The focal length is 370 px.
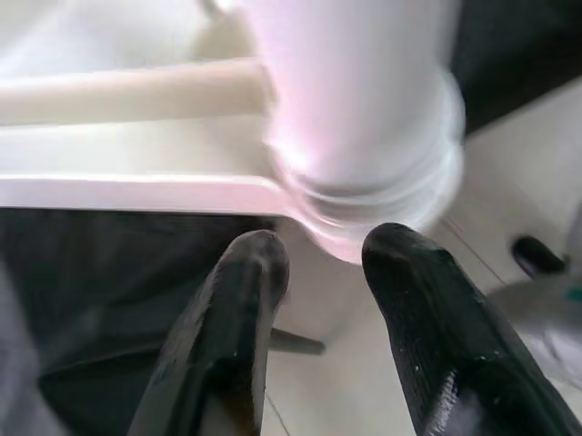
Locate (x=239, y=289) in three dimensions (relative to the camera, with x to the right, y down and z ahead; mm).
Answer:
(-10, 14, 70)

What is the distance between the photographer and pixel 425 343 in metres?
0.064

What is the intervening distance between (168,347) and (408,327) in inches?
1.75

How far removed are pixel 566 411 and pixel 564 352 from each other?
1.050ft

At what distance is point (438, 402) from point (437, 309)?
0.050ft

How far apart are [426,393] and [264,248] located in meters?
0.042

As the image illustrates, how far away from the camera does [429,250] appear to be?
74 millimetres

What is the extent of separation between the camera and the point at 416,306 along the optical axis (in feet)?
0.226

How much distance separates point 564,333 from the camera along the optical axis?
12.08 inches

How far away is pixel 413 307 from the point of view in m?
0.070

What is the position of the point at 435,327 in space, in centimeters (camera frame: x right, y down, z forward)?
(2.5, 1.9, 6.4)

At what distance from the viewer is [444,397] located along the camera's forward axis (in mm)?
59

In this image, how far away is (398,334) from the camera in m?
0.077

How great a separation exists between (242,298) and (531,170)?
0.987 metres

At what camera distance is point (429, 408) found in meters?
0.062

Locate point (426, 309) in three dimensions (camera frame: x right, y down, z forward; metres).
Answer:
(0.024, 0.017, 0.067)

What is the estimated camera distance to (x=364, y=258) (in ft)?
0.317
